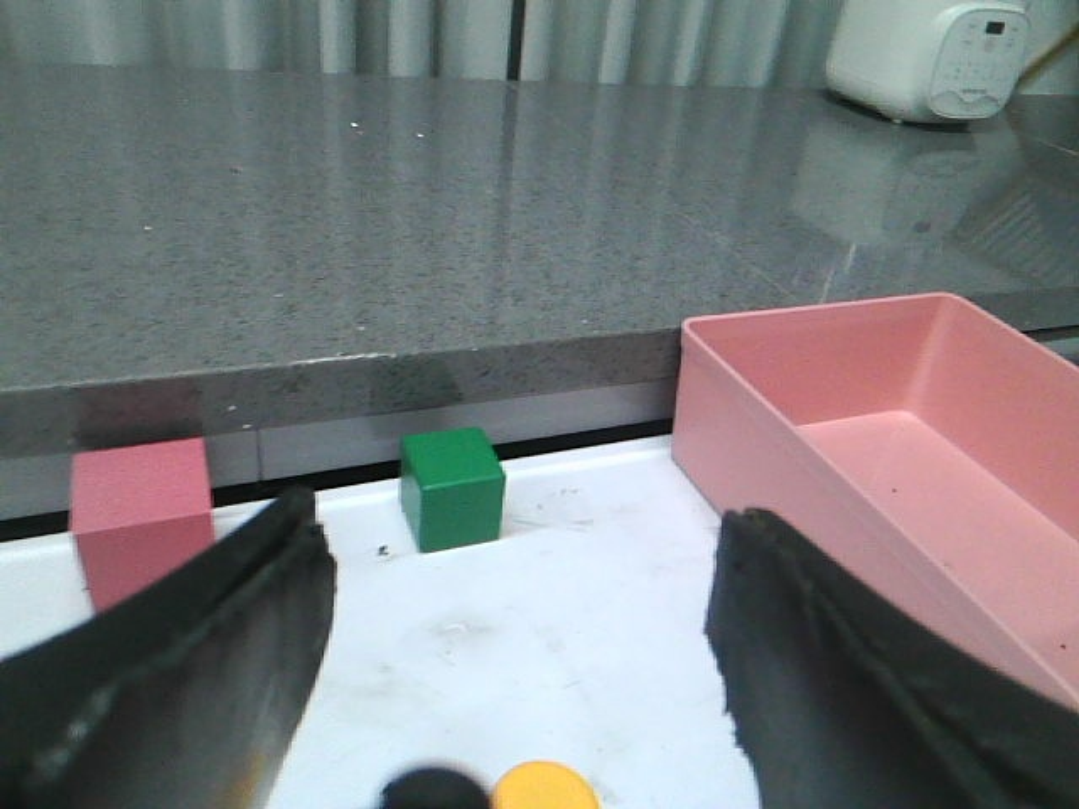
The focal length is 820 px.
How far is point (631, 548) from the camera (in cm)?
49.0
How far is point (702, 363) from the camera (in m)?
0.504
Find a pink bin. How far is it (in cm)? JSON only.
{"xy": [904, 428], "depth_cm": 63.1}
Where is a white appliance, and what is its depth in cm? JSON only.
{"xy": [916, 59], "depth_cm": 104.7}
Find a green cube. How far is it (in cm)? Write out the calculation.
Location: (450, 471)
Edge pixels: (445, 432), (459, 544)
Size in the image = sqrt((459 - 445)^2 + (544 - 432)^2) = 113 px
True size ≈ 6.4 cm
Distance = focal length * true size / size in the image = 820 * 6.4 / 113 = 46.4 cm
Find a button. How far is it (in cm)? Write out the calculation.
Location: (536, 784)
Edge pixels: (496, 785), (589, 785)
Size in the image = 589 - 496 = 93 px
True size ≈ 3.2 cm
Distance = focal length * true size / size in the image = 820 * 3.2 / 93 = 28.2 cm
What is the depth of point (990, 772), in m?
0.063
